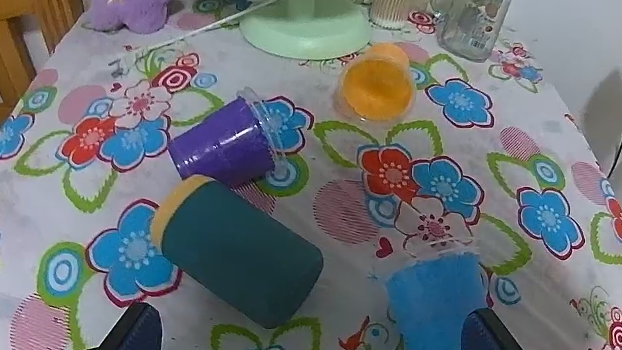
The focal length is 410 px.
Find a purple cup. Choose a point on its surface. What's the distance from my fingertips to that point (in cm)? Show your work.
Where the fingertips would meet: at (308, 300), depth ≈ 13.1 cm
Purple cup: at (232, 148), depth ≈ 30.4 cm
Ahead = object depth - fingertip depth = 30.4 - 13.1 = 17.3 cm
Right of the fingertips ≈ -5.7 cm
Down from the fingertips ≈ -6.9 cm
Total distance = √(ahead² + right² + down²) = √(17.3² + (-5.7)² + (-6.9)²) = 19.5 cm
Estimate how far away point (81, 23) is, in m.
0.518
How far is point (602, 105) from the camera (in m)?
0.745
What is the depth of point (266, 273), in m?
0.245
